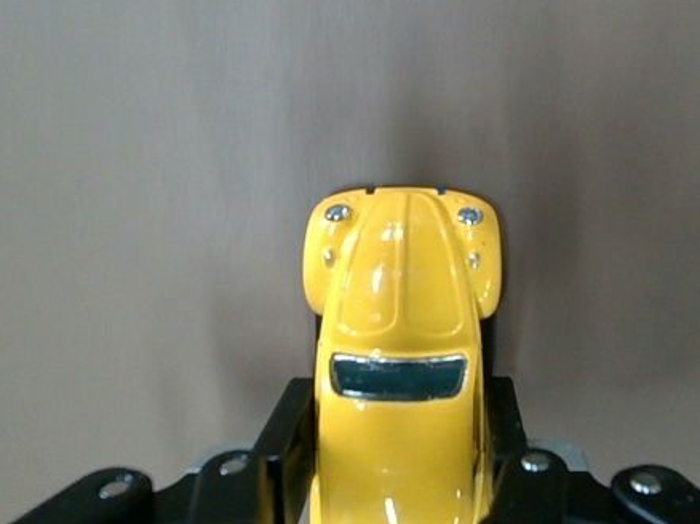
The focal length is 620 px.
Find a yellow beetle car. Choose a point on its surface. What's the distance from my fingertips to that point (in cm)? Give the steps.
Where the fingertips would meet: pixel (399, 410), depth ≈ 16.4 cm
Yellow beetle car: pixel (403, 261), depth ≈ 14.1 cm
Ahead = object depth − fingertip depth = 14.1 − 16.4 = -2.3 cm
Right of the fingertips ≈ 0.2 cm
Down from the fingertips ≈ -4.3 cm
Total distance = √(ahead² + right² + down²) = √((-2.3)² + 0.2² + (-4.3)²) = 4.9 cm
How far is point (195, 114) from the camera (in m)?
0.154
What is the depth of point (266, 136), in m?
0.155
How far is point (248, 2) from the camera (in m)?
0.151
